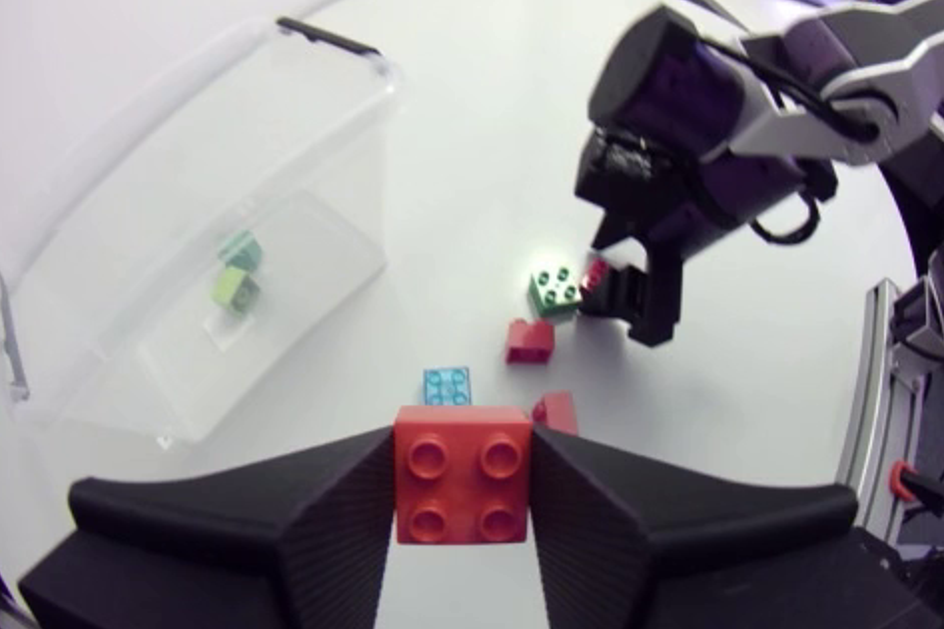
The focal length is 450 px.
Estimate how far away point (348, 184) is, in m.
0.254
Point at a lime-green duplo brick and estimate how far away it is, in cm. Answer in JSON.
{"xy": [553, 282], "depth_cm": 34.2}
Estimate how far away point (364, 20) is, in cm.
56.9
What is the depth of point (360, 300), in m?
0.359
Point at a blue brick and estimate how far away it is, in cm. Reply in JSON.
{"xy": [448, 388], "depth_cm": 30.6}
